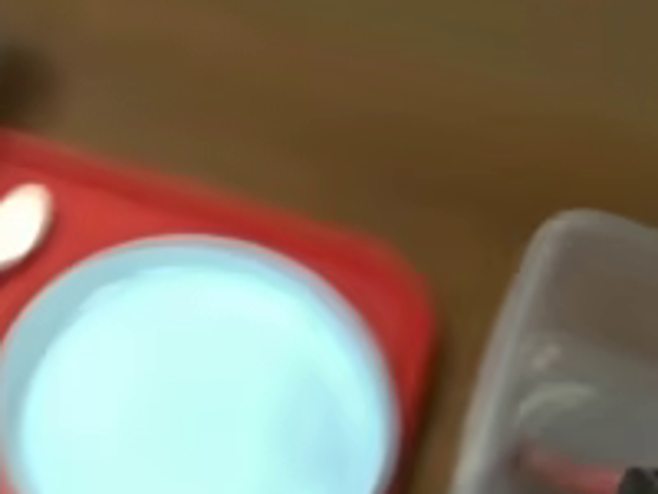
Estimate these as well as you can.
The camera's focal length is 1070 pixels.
Prompt: How far back from the lens is the spot at pixel [429, 103]?
Options: 146.3 cm | 31.1 cm | 67.4 cm
Response: 67.4 cm

Prompt: Tell me the distance from the viewpoint to the spot at pixel [370, 57].
Options: 48.1 cm | 69.4 cm
Response: 69.4 cm

Prompt: Looking at this photo, is the spot at pixel [241, 373] or the spot at pixel [406, 169] farther from where the picture was taken?
Options: the spot at pixel [406, 169] | the spot at pixel [241, 373]
Response: the spot at pixel [406, 169]

Prompt: How far is the spot at pixel [21, 410] from where the picture was taken?
Options: 142.7 cm | 84.6 cm | 50.2 cm
Response: 50.2 cm

